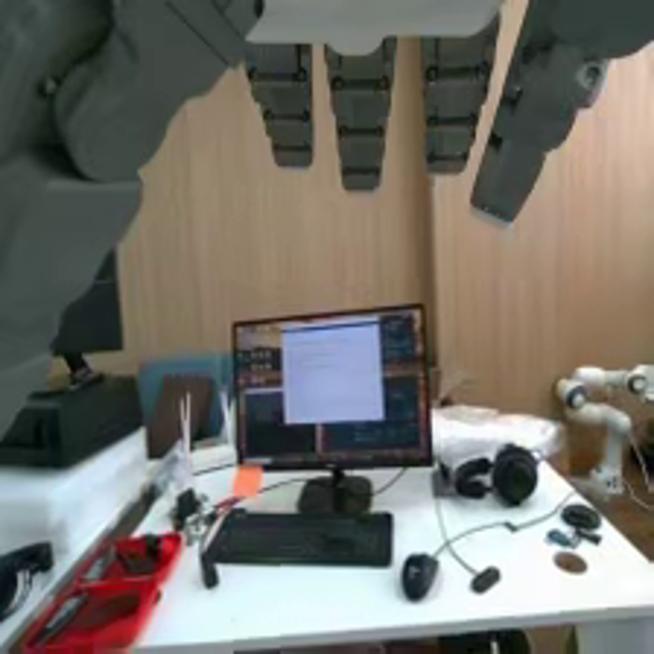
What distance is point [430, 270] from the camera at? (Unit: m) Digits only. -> 2.629
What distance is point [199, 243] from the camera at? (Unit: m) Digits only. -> 2.622
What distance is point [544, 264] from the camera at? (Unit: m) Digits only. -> 2.489
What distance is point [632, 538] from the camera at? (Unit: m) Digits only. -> 2.250
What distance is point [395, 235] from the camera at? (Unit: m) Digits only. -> 2.634
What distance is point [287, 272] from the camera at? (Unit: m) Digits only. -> 2.646
